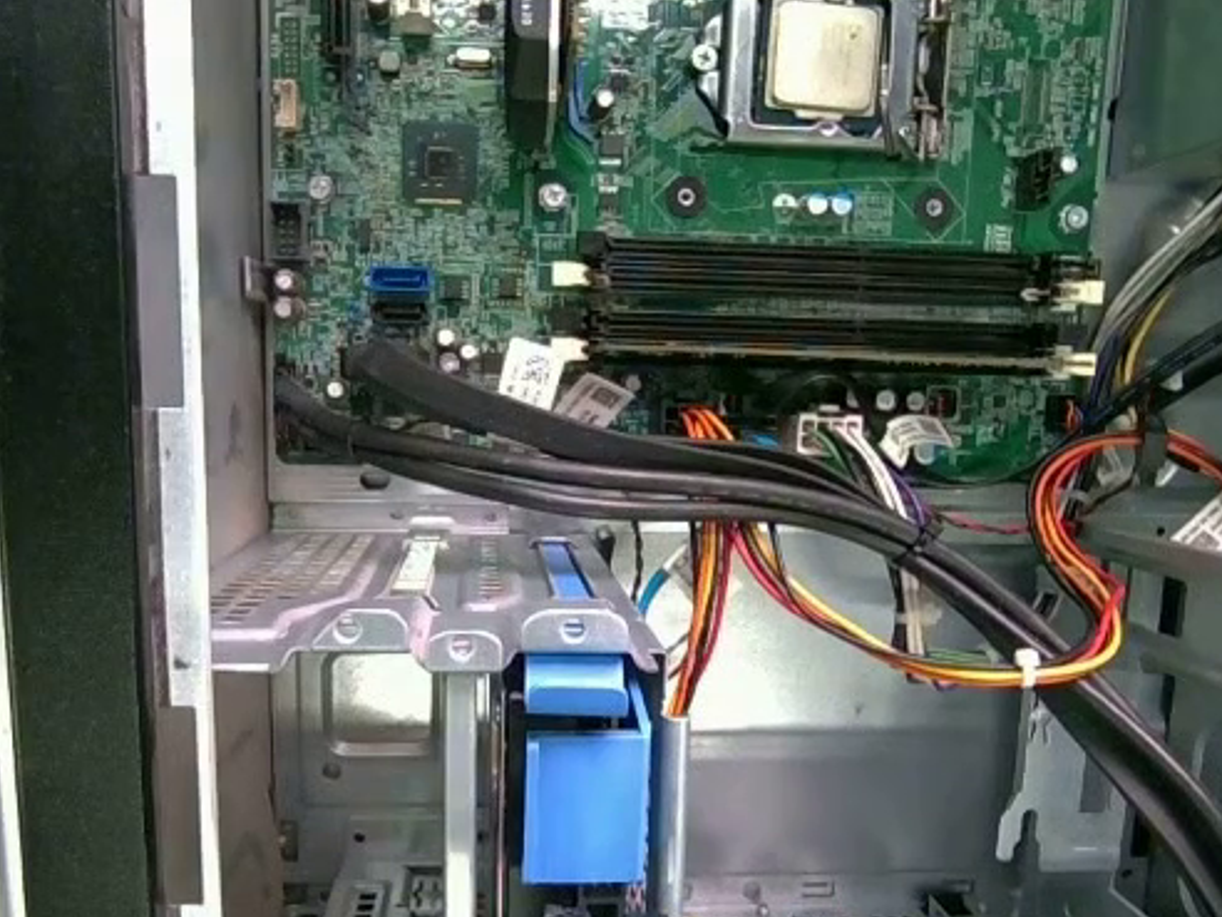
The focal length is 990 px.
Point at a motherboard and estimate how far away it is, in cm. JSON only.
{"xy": [766, 180], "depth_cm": 28.6}
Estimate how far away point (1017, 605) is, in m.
0.237
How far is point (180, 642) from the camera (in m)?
0.146
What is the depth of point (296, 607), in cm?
18.3
